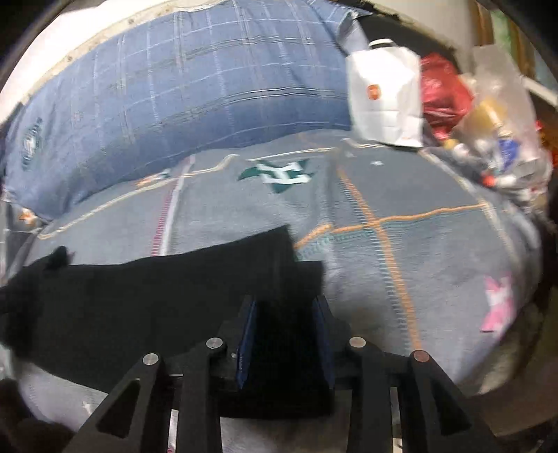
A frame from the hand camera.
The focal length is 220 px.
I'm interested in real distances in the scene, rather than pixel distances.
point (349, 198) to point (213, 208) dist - 15cm.
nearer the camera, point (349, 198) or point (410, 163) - Point (349, 198).
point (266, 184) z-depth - 24cm.
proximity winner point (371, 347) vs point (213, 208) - Point (371, 347).
